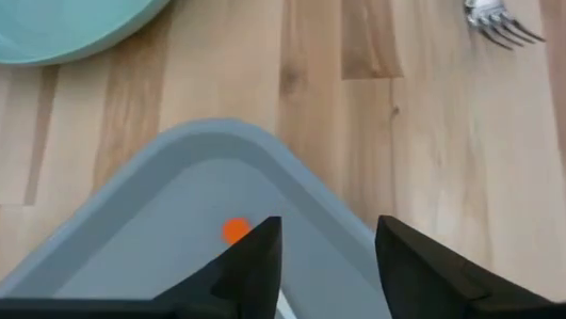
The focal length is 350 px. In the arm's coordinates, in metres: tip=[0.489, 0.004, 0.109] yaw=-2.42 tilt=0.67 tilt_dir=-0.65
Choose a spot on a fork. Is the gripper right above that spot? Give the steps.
Fork: at (490, 19)
Where the gripper would land: (340, 255)
Error right in the picture: about 0.107 m
Error up in the picture: about 0.156 m
Picture right, in the arm's axes = (cos(yaw), sin(yaw)) = (cos(-2.42), sin(-2.42)) = (-0.751, -0.661)
Picture up, in the arm's axes = (-sin(yaw), cos(yaw)) = (0.661, -0.751)
Move = error right * picture right + error up * picture up = 0.107 * (-0.751, -0.661) + 0.156 * (0.661, -0.751) = (0.023, -0.188) m
New position = tip + move = (0.489, 0.004) + (0.023, -0.188) = (0.512, -0.184) m
Distance to move = sqrt(0.023^2 + (-0.188)^2) = 0.189 m
Lined up (within 0.02 m)? 0.189 >= 0.02, so no
